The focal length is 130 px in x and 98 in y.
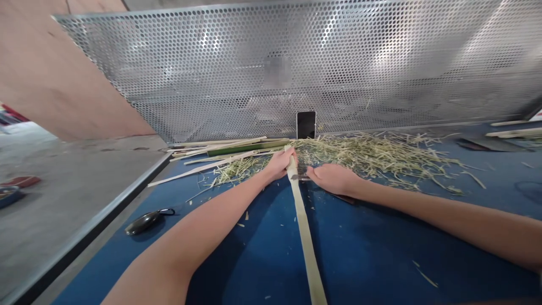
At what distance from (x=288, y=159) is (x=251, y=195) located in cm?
16.5

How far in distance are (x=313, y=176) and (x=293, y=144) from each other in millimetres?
267

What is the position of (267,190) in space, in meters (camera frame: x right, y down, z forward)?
(-0.003, 0.138, 0.360)

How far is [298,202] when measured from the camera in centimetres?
28.7

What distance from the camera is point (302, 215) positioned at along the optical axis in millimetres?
262

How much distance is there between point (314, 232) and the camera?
25.6 centimetres

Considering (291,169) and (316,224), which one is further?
(291,169)

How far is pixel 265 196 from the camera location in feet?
1.11

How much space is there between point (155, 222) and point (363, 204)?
46.3 centimetres

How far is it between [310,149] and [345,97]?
521mm

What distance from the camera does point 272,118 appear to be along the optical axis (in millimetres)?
733

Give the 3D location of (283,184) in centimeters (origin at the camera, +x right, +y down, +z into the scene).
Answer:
(4.3, 12.1, 37.0)

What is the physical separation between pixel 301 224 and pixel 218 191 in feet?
0.78

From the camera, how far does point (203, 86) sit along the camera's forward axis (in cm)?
56.9

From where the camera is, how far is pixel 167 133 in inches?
23.68

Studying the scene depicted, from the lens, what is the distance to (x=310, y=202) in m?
0.32

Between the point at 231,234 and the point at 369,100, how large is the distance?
1.02 meters

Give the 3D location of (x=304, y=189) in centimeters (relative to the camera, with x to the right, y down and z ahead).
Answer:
(9.9, 13.4, 35.2)

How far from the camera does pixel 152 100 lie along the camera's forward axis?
0.50 meters
